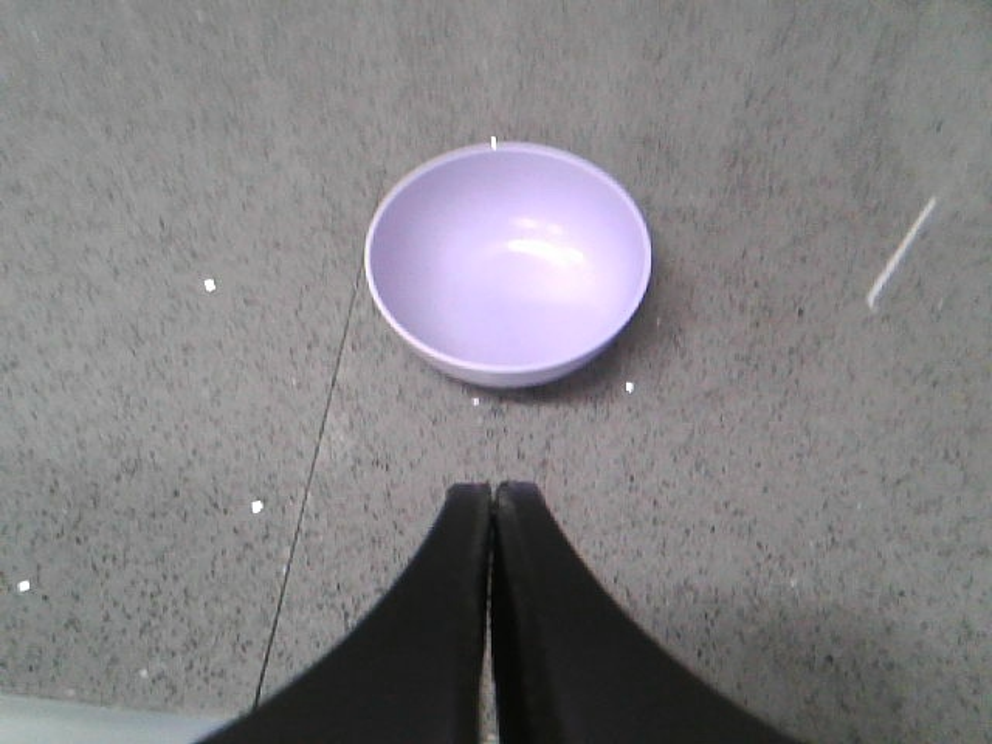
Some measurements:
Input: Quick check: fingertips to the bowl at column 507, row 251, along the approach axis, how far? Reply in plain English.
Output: Measured along the approach axis, the fingertips are short of the bowl at column 507, row 251 by 301 millimetres.
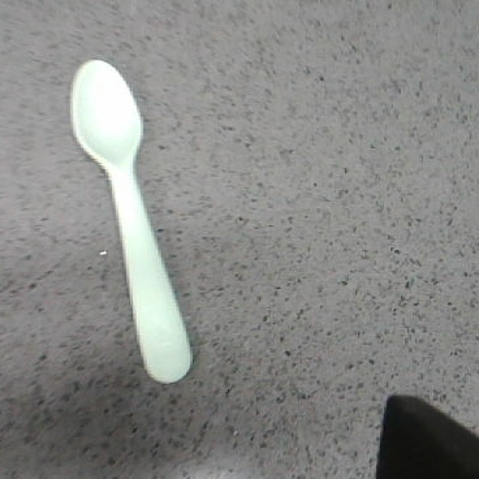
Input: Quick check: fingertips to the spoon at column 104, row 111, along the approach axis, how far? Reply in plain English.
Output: Measured along the approach axis, the fingertips are short of the spoon at column 104, row 111 by 220 millimetres.
